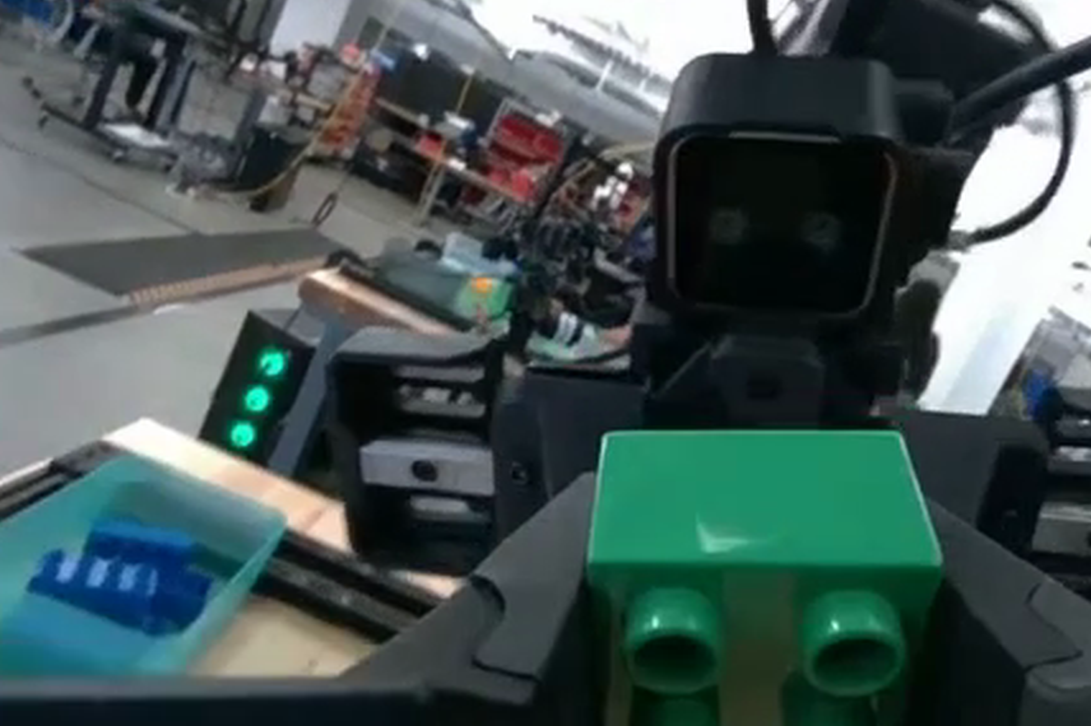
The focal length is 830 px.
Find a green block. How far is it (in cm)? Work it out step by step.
Position in the image: (765, 564)
Edge pixels: (600, 629), (921, 629)
Size in the image = 921 - 600 = 321 px
Actual size ≈ 3.0 cm
Distance from the camera = focal length × actual size / size in the image = 830 × 3.0 / 321 = 7.8 cm
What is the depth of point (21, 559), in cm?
48.0
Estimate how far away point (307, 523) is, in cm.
73.8
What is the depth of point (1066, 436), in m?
0.162
